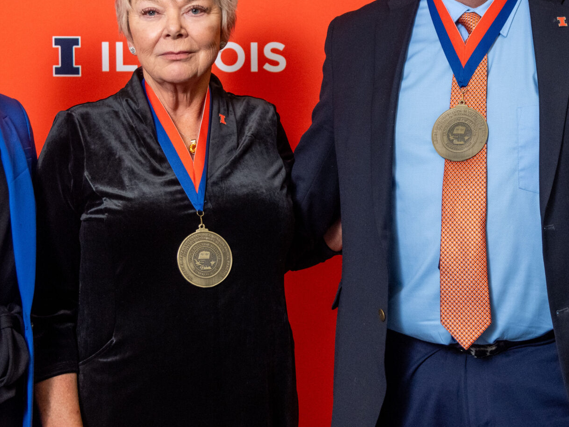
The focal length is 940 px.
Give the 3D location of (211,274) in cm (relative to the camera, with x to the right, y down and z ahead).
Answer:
(-15, 13, 198)

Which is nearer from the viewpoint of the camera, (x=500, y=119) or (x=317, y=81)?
(x=500, y=119)

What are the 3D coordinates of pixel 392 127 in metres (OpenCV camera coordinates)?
(0.23, -0.18, 1.98)

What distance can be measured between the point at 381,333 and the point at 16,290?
0.75 metres

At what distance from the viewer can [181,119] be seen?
2.09 meters

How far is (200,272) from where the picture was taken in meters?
1.98

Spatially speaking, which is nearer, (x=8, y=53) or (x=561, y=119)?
(x=561, y=119)

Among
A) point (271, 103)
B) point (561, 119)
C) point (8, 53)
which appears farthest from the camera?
point (8, 53)

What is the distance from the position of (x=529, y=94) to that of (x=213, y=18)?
2.28 feet

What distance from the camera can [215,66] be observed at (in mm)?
2849

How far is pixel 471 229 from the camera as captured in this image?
1.87m

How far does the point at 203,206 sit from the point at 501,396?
733 mm

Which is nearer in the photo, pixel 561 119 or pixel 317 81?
pixel 561 119

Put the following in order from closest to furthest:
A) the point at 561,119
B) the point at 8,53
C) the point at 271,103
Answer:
the point at 561,119 → the point at 271,103 → the point at 8,53

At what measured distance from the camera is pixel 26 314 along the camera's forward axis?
1947 mm

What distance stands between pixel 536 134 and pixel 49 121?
159 cm

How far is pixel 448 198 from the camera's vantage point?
1.89 meters

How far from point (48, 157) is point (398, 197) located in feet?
2.42

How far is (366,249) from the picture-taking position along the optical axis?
6.56ft

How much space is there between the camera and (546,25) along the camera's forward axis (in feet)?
6.34

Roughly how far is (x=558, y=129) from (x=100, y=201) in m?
0.95

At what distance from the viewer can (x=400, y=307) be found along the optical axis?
6.49 ft

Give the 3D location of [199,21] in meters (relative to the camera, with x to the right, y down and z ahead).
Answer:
(-0.18, -0.41, 2.03)
